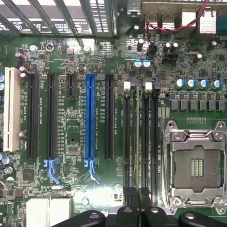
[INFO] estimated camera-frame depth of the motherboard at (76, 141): 22 centimeters.
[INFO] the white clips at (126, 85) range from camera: 21 centimeters.
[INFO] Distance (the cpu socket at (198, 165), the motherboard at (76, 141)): 14 centimeters.
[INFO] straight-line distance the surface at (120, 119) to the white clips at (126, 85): 4 centimeters.
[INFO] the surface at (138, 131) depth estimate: 22 centimeters.
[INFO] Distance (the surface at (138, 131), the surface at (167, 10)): 13 centimeters.
